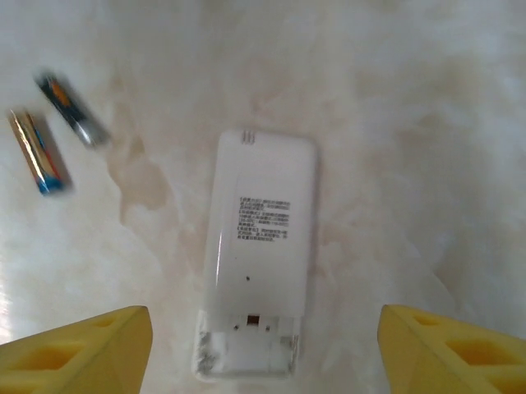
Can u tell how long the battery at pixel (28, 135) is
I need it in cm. 4.4 centimeters
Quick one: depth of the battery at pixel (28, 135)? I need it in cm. 15.5 centimeters
